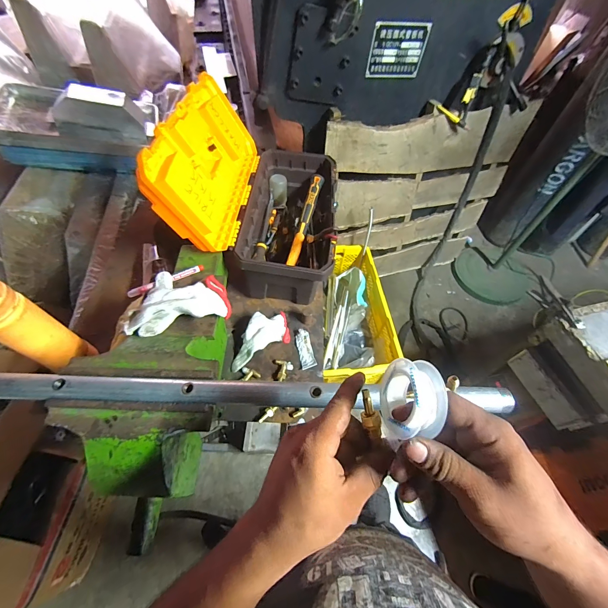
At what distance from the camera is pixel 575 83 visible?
1.71 meters

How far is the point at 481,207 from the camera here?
5.313 ft

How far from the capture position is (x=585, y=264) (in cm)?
212.7

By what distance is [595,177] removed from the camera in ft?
4.87

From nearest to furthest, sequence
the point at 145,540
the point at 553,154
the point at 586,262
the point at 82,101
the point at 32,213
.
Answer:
the point at 145,540 → the point at 32,213 → the point at 82,101 → the point at 553,154 → the point at 586,262

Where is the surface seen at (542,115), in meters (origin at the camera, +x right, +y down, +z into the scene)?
(1.579, -1.249, 1.963)

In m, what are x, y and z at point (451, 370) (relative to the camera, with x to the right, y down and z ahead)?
(0.715, 0.320, 1.432)

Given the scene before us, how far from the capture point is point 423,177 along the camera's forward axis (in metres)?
1.36

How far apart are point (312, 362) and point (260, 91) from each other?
0.93 metres

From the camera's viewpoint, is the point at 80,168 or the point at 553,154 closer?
the point at 80,168

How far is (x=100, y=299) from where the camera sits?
717 millimetres

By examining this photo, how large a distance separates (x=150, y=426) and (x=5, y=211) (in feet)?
4.06

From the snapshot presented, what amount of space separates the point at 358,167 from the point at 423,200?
16.72 inches

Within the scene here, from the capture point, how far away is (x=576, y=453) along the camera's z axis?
39.37 inches

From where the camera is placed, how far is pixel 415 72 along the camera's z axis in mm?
1081

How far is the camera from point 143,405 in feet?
1.20

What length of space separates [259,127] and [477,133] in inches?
36.20

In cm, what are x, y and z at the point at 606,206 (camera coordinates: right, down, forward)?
(176.0, -56.6, 172.4)

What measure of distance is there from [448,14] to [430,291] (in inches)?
48.52

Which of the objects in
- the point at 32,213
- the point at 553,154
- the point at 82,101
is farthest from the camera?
the point at 553,154

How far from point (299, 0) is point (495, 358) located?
1.72m

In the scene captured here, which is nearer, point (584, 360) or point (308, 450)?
point (308, 450)

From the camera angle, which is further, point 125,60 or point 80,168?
point 125,60
